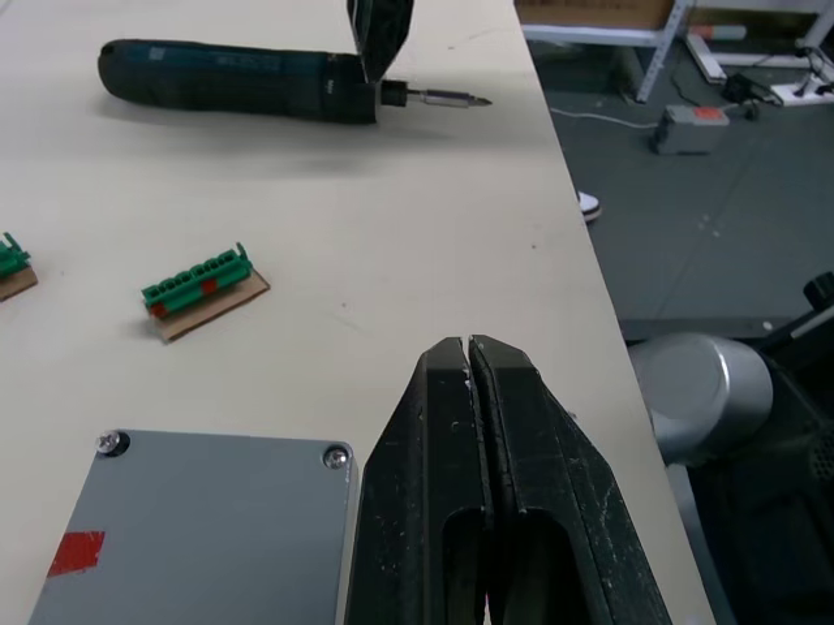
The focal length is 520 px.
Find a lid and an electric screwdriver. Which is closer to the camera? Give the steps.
Lid: pixel (381, 22), depth ≈ 24.5 cm
Electric screwdriver: pixel (170, 74), depth ≈ 29.4 cm
Compare the depths: 24.5 < 29.4
Answer: lid
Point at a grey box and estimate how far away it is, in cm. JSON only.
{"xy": [227, 530], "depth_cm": 12.8}
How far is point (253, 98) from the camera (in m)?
0.299
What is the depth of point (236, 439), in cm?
14.1
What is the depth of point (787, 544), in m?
0.264
